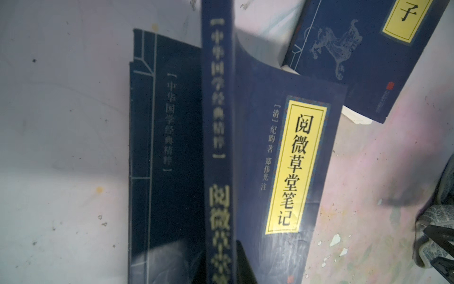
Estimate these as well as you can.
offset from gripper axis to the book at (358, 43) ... 135 millimetres right / 106 millimetres up
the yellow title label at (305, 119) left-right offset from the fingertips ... 57 millimetres right
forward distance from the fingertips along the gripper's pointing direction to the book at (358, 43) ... 123 millimetres
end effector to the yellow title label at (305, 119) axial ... 44 millimetres
